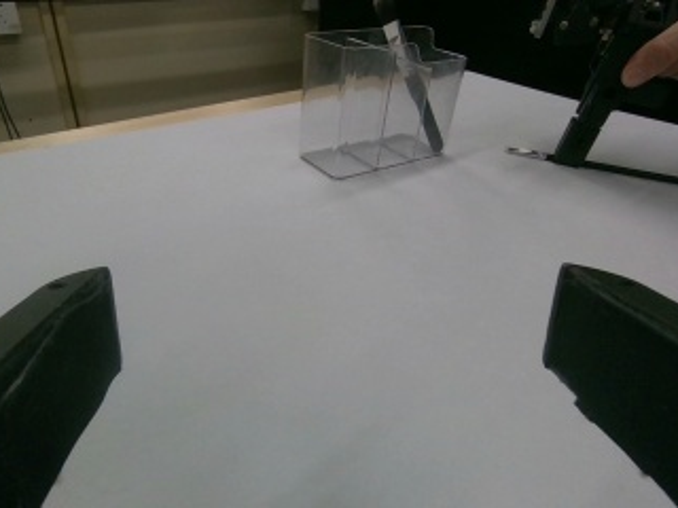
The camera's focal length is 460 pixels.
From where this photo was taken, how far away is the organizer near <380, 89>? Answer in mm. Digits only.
343
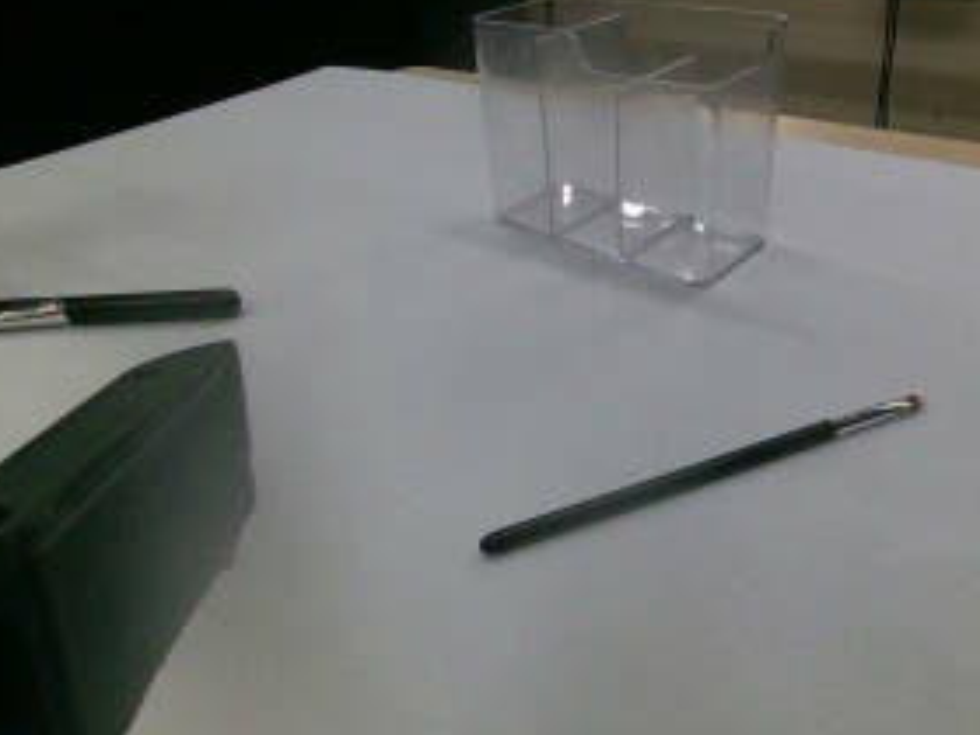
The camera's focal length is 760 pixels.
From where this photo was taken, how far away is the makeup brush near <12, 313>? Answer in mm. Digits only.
327
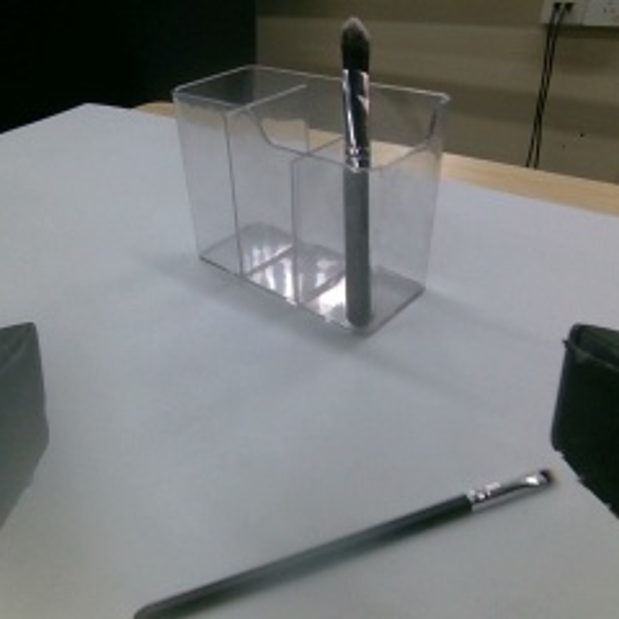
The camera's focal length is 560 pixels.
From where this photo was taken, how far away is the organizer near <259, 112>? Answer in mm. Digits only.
279
